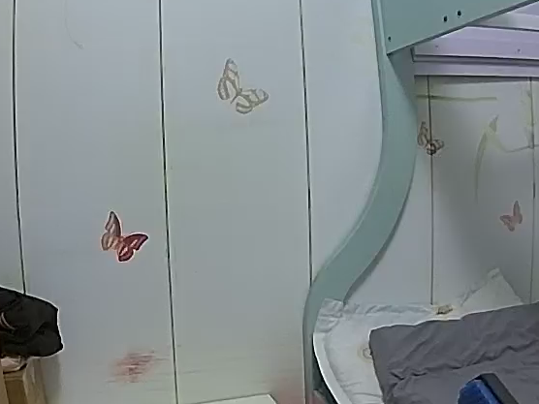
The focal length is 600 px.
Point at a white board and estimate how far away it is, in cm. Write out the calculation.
Position in the image: (235, 124)
Opposite edges: (166, 153), (306, 148)
Size in pixels = √((306 - 166)² + (153 - 148)²) = 140 px
True size ≈ 38.2 cm
Depth = focal length × true size / size in pixels = 600 × 38.2 / 140 = 163.7 cm
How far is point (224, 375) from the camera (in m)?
1.64
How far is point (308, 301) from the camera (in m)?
1.66
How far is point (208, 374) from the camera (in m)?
1.64
